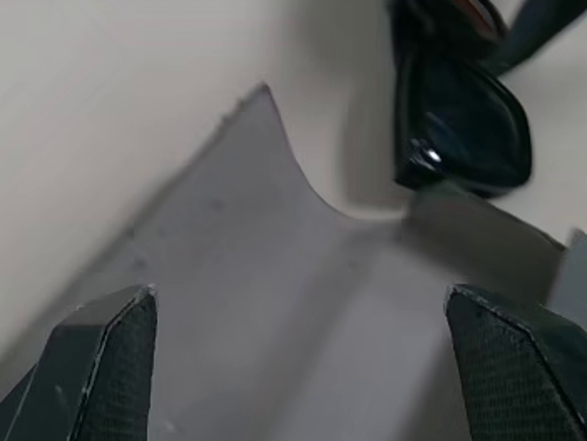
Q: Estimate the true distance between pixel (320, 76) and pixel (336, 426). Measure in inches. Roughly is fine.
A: Around 6 inches.
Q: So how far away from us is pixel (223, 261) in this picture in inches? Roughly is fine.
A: Somewhere near 7 inches.
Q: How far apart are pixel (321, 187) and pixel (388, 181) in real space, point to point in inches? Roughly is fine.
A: About 1 inch, straight-line.
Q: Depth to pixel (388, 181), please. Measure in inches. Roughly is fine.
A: About 9 inches from the camera.
